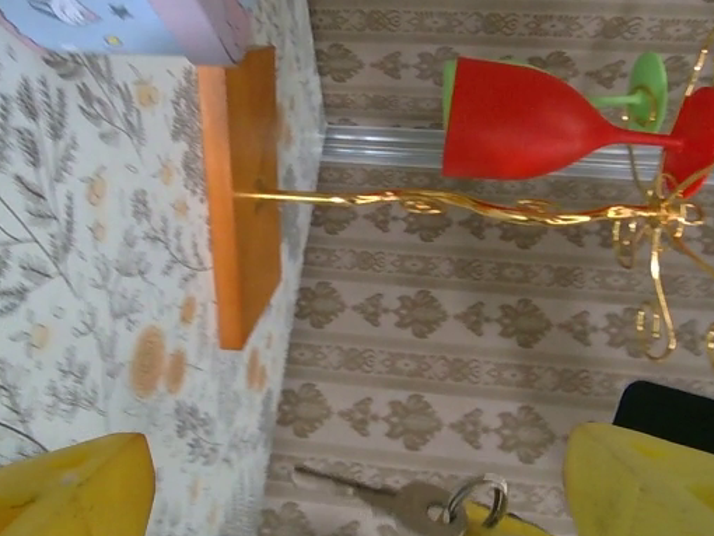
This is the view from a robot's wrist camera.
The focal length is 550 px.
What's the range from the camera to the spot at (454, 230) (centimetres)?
The depth is 78.3 cm.
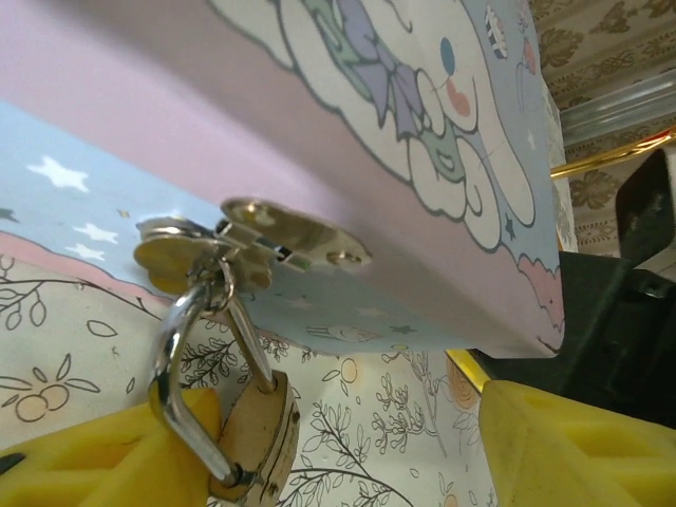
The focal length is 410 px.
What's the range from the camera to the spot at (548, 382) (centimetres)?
The depth is 11.7 cm.
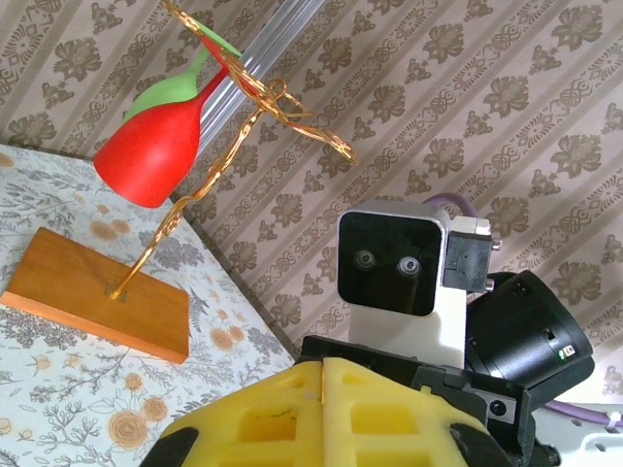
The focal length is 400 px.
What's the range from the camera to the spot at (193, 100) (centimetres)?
The depth is 40.3 cm.
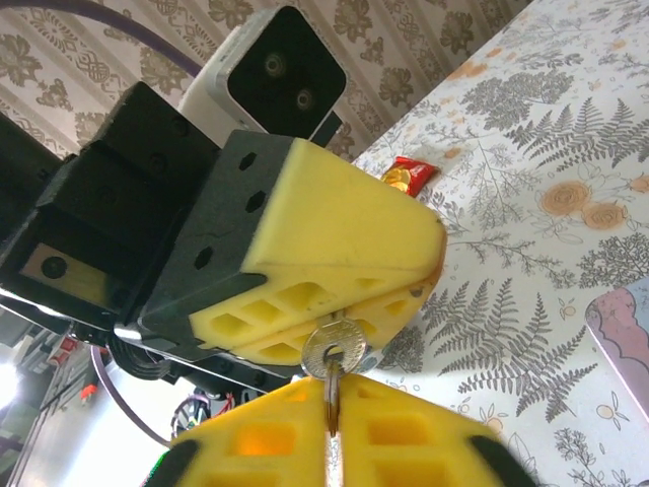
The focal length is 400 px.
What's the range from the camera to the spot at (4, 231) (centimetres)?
The depth is 14.2 cm.
